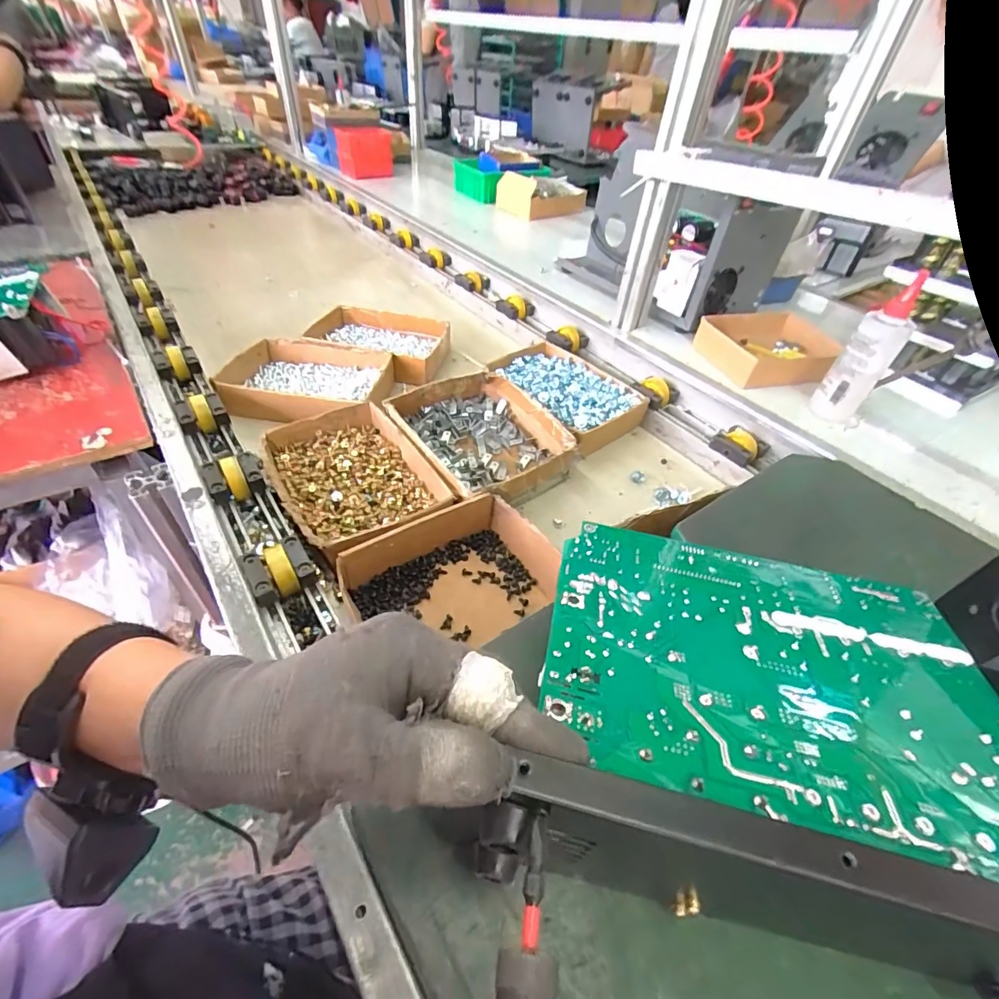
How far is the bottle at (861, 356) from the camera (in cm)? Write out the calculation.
Endpoints: (925, 269), (825, 420)
Real size ≈ 21.9 cm
Size in the image = √((925 − 825)² + (420 − 269)²) = 181 px
Focal length ≈ 470 px
Distance from the camera = focal length × real size ÷ size in the image = 470 × 21.9 ÷ 181 = 56.9 cm
